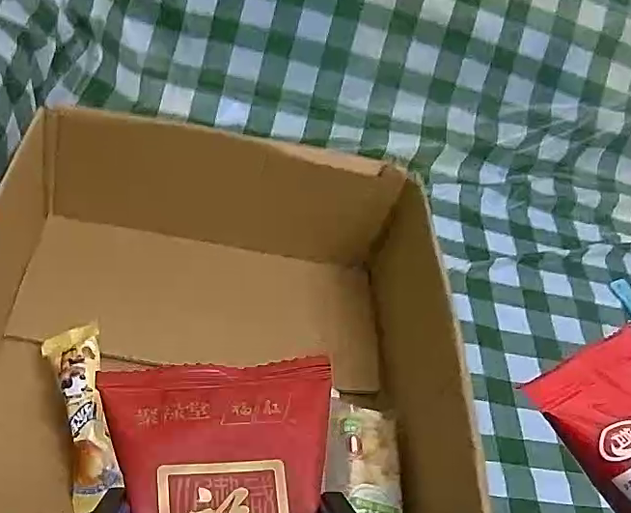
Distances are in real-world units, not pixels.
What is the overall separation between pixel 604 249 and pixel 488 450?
34.5cm

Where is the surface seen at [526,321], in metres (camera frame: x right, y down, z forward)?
(0.198, 0.057, 0.650)

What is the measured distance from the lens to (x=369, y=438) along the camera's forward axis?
0.434 meters

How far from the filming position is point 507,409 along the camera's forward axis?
563mm

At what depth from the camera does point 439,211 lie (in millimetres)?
734

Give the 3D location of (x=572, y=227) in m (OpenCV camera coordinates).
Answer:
(0.292, -0.037, 0.778)

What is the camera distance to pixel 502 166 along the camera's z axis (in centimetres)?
79.6

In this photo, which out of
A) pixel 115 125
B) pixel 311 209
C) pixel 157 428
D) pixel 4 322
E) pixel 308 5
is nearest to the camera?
pixel 157 428

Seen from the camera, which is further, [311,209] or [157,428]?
[311,209]

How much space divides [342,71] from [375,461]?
1.575 feet

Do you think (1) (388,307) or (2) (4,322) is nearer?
(2) (4,322)

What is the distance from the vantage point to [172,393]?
14.8 cm

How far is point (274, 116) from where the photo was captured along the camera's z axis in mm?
773

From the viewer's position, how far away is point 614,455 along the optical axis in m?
0.175

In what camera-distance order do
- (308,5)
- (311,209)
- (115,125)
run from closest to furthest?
(115,125) → (311,209) → (308,5)

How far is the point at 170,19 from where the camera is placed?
0.733 meters

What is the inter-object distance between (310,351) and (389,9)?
1.374 feet

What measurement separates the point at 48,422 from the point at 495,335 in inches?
15.34

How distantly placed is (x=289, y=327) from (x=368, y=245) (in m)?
0.099

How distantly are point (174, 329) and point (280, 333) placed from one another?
7.8 cm

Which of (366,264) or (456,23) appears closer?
(366,264)

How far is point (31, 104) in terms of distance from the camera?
592 mm

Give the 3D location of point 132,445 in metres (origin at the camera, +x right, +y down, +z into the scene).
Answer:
(-0.037, 0.038, 0.139)
